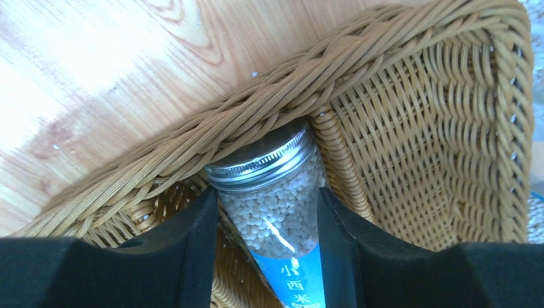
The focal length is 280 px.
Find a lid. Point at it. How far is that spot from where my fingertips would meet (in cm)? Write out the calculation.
Where the fingertips would meet: pixel (275, 191), depth: about 14.9 cm
Lid: pixel (263, 160), depth: about 11.7 cm
Ahead = object depth - fingertip depth = 11.7 - 14.9 = -3.2 cm
Right of the fingertips: about -0.5 cm
Down from the fingertips: about -1.7 cm
Distance = sqrt(ahead^2 + right^2 + down^2) = sqrt((-3.2)^2 + (-0.5)^2 + (-1.7)^2) = 3.7 cm
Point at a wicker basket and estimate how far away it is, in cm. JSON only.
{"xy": [408, 86], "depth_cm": 17.6}
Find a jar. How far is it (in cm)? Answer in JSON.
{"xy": [269, 178], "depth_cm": 12.3}
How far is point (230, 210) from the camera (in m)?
0.136
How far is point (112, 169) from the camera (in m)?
0.163
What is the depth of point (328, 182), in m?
0.151
